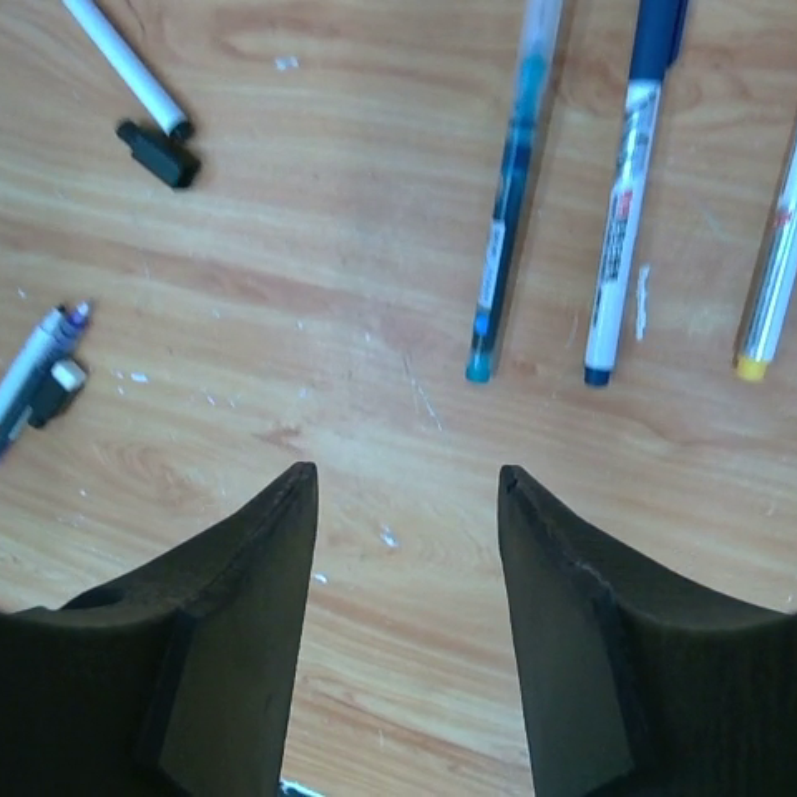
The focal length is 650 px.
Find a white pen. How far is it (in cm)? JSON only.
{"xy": [175, 123], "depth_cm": 24.6}
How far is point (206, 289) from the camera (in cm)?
27.4
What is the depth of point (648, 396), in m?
0.24
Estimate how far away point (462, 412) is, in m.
0.26
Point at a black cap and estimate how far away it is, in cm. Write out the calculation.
Location: (160, 153)
Opposite edges: (122, 123), (193, 178)
Apparent span = √((193 - 122)² + (178 - 123)²) = 90 px
Actual span ≈ 3.5 cm
Depth = focal length · actual span / apparent span = 650 · 3.5 / 90 = 25.3 cm
